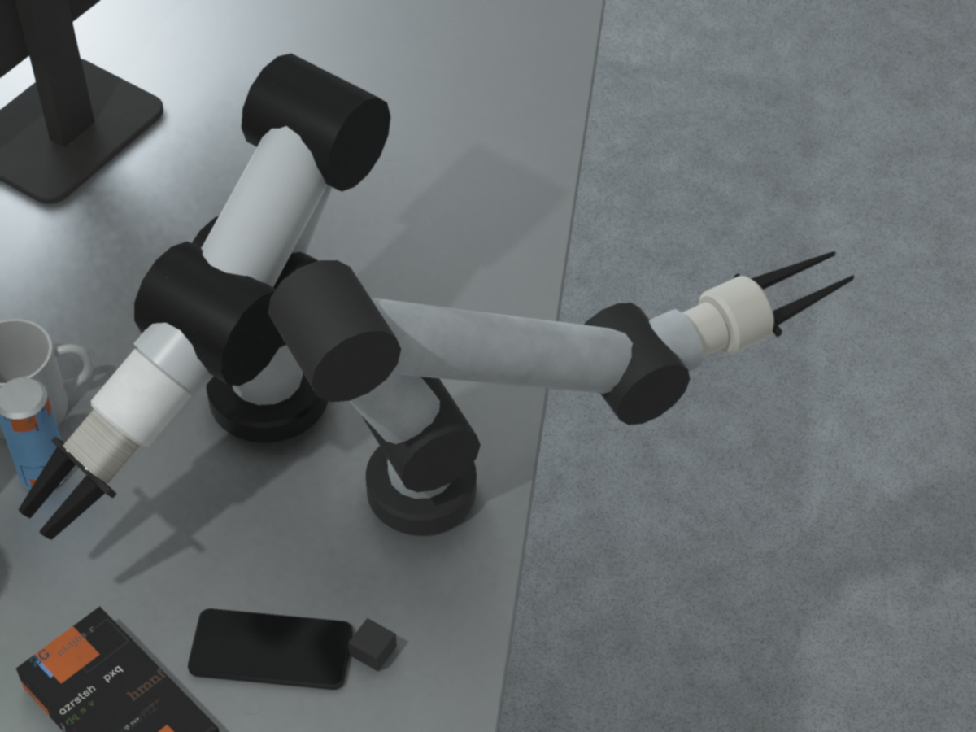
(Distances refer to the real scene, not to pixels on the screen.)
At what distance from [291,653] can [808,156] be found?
192.1 cm

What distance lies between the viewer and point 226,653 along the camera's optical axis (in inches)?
68.41

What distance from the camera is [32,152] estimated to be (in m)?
2.17

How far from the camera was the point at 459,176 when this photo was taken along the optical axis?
7.126 feet

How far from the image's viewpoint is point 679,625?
8.841ft

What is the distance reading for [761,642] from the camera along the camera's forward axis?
105.41 inches

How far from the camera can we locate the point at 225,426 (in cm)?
190.9

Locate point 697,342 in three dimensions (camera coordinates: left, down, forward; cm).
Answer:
(-22.1, -2.4, 186.0)

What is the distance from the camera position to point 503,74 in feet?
7.51

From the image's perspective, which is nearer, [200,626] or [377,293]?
[200,626]

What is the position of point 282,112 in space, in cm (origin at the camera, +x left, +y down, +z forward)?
(20.0, -24.7, 171.8)

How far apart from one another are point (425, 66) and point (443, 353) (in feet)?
2.46

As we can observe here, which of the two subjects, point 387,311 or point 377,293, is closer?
point 387,311

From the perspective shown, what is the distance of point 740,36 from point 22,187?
1841 millimetres

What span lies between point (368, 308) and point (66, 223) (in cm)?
67.8

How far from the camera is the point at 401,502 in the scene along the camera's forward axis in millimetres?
1821

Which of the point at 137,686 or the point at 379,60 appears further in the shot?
the point at 379,60
